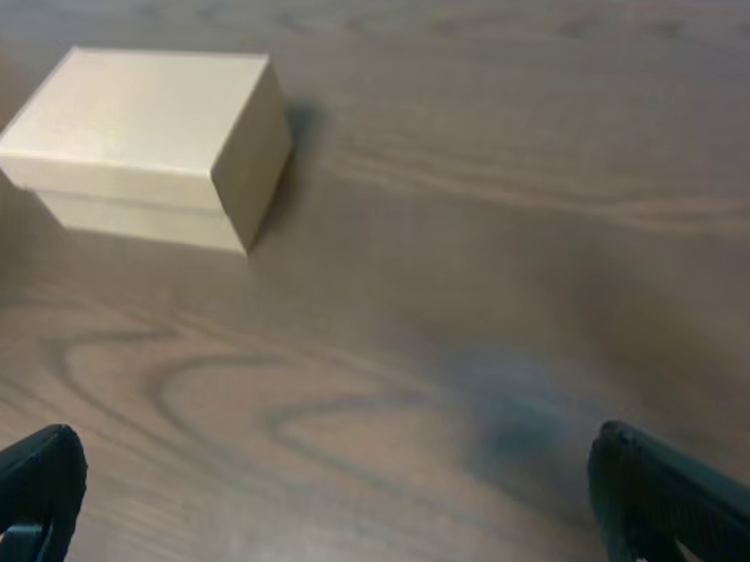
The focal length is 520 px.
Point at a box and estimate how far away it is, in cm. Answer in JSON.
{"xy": [145, 140], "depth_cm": 38.3}
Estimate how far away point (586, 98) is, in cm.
48.7
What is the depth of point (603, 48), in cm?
52.1
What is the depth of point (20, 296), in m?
0.452
